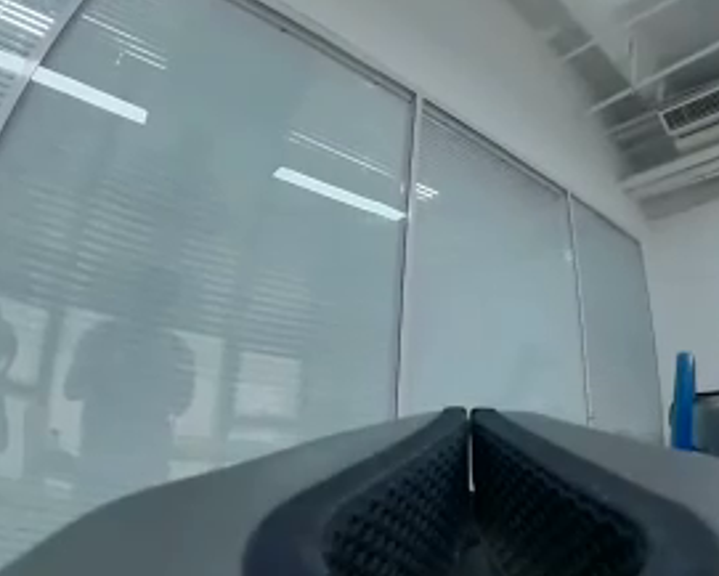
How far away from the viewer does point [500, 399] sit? 1324 millimetres
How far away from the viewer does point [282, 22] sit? 1073 millimetres
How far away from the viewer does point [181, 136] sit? 906 millimetres
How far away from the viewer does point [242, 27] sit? 1011 millimetres
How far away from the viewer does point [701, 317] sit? 2069 millimetres
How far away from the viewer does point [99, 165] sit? 802 millimetres
